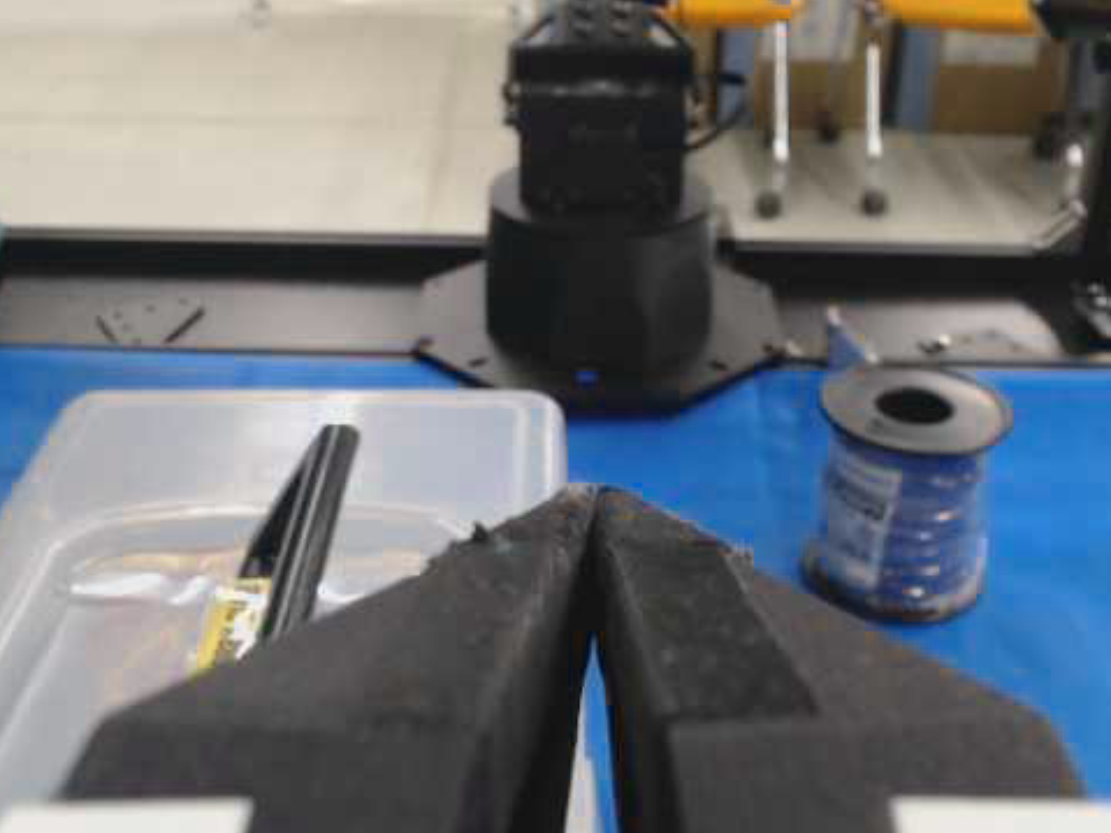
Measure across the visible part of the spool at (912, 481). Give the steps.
True span ≈ 6.7 cm
Edges: (823, 466), (986, 495)
Apparent span = √((986 − 823)² + (495 − 466)²) = 166 px
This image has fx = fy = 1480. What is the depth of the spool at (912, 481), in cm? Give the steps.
Depth = focal length × true span / apparent span = 1480 × 6.7 / 166 = 59.7 cm
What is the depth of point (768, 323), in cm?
83.2
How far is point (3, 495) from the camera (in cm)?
68.2
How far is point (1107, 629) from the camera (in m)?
0.11
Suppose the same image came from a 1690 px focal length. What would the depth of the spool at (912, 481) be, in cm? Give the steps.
Depth = focal length × true span / apparent span = 1690 × 6.7 / 166 = 68.2 cm
